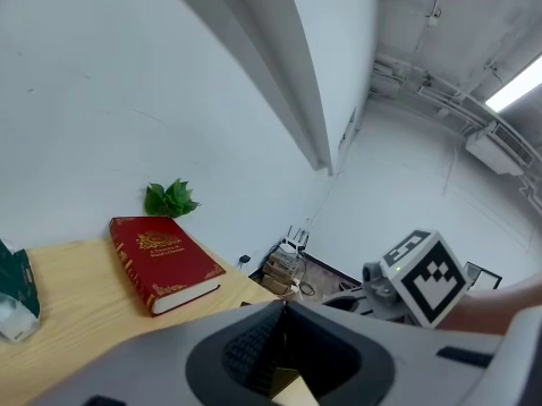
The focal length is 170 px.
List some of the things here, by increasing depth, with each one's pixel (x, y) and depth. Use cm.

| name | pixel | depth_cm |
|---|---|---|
| red hardcover book | [166, 268] | 29.6 |
| green leafy plant | [176, 201] | 45.6 |
| cardboard box | [287, 267] | 177.9 |
| cardboard box | [284, 278] | 180.3 |
| cardboard box | [268, 282] | 182.1 |

